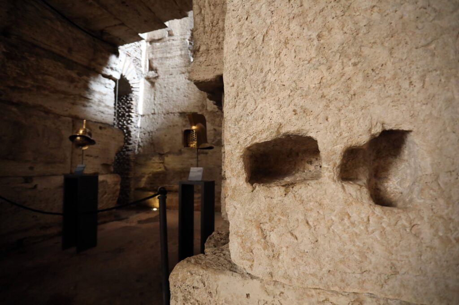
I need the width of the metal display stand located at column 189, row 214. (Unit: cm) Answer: 44.5 centimeters
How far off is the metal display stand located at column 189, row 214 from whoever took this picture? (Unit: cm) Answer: 369.5 centimeters
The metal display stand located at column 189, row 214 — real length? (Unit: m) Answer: 0.950 meters
